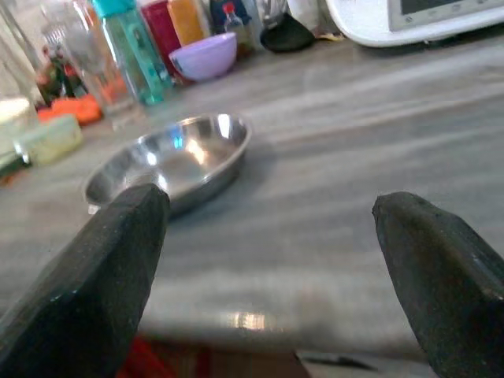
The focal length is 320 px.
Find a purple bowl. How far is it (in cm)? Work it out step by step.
Position in the image: (205, 59)
Endpoints: (177, 68), (236, 49)
Apparent span = √((236 − 177)² + (68 − 49)²) = 62 px
Physical span ≈ 11.7 cm
Depth = focal length × physical span / apparent span = 320 × 11.7 / 62 = 60.4 cm
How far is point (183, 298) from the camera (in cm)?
17.1
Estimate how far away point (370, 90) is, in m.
0.326
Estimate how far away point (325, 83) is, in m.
0.390
